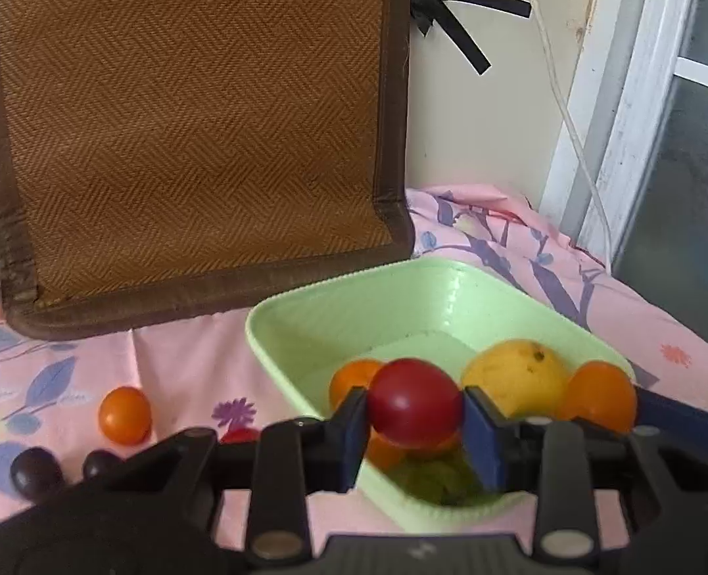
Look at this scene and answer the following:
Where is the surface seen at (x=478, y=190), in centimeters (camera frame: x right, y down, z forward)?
(13.6, -10.8, 52.5)

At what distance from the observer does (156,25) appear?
312mm

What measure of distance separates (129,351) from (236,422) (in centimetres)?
10.1

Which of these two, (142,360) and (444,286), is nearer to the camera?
(142,360)

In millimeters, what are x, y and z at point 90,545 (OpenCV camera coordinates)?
(-40, 37, 58)

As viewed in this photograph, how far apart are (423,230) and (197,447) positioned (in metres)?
0.404

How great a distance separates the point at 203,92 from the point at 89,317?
190mm

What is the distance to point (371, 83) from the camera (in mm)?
408

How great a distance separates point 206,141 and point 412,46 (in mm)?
215

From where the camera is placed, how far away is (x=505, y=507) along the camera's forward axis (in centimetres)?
16.4

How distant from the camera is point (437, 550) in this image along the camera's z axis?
0.059 meters

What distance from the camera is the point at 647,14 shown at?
0.442 m

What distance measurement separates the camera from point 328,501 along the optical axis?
8.66 inches

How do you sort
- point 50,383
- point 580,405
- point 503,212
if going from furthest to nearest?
point 503,212, point 50,383, point 580,405

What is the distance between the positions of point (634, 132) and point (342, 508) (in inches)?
20.22

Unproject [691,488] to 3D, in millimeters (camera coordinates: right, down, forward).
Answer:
(62, 38, 70)

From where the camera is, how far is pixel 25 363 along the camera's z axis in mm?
277

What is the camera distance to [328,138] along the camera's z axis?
416mm

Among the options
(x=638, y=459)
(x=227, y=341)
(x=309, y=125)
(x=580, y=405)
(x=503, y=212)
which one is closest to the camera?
(x=638, y=459)

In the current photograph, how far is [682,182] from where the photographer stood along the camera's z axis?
17.86 inches

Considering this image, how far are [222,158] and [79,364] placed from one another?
0.199 meters

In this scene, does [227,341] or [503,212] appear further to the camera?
[503,212]

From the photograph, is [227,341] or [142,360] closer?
[142,360]
